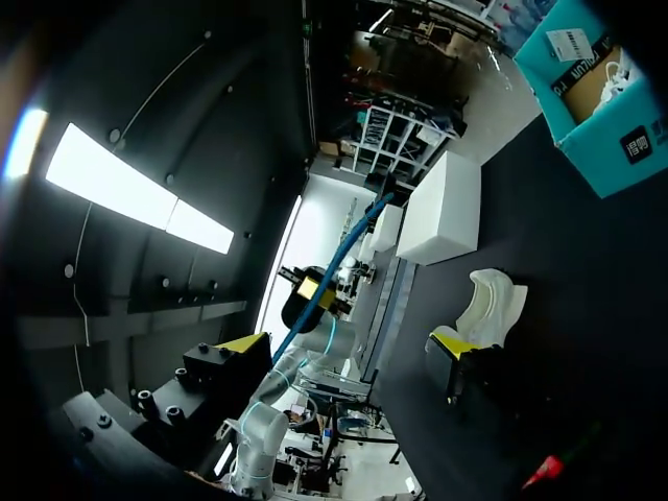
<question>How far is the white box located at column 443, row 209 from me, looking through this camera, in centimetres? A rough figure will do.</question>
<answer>approximately 55 cm</answer>
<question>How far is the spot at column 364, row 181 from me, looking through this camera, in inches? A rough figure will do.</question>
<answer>approximately 187 in</answer>
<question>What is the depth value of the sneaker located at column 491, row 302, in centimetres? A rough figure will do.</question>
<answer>approximately 33 cm</answer>
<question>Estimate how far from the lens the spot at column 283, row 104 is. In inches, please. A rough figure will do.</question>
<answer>approximately 124 in</answer>
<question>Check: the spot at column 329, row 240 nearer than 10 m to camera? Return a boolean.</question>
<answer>true</answer>
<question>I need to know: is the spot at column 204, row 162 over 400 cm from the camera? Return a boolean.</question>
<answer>false</answer>
